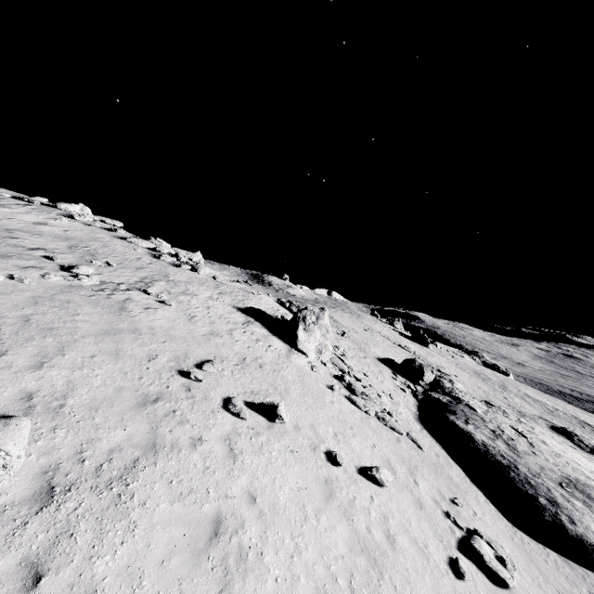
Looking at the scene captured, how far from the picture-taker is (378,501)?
9.51 metres

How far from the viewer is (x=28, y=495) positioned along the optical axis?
5.30 m

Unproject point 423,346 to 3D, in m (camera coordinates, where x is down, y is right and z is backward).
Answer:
(9.59, 24.47, -57.38)

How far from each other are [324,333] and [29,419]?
52.7ft

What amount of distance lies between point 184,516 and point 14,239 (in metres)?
18.0

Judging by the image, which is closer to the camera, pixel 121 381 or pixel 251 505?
pixel 251 505

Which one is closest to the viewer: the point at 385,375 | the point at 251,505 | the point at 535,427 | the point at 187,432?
the point at 251,505

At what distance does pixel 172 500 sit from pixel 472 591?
841 centimetres

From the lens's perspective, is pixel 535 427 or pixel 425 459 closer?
pixel 425 459

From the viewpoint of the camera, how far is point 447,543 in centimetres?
934

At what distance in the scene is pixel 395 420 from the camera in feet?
55.2

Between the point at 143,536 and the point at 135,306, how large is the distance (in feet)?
36.1

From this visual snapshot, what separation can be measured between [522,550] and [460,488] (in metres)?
2.64

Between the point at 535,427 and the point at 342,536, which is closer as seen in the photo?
the point at 342,536

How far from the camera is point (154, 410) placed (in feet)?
28.1

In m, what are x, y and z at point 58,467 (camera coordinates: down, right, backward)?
(3.42, -4.80, -5.97)

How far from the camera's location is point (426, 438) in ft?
55.9

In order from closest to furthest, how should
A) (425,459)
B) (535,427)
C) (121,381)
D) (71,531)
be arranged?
1. (71,531)
2. (121,381)
3. (425,459)
4. (535,427)

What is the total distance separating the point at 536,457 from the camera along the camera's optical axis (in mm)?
17484

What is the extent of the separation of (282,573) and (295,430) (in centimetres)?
504

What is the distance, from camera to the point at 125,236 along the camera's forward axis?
79.4 feet

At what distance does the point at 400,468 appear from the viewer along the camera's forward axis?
482 inches

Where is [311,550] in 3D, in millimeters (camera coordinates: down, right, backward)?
(5759, 326, -6738)
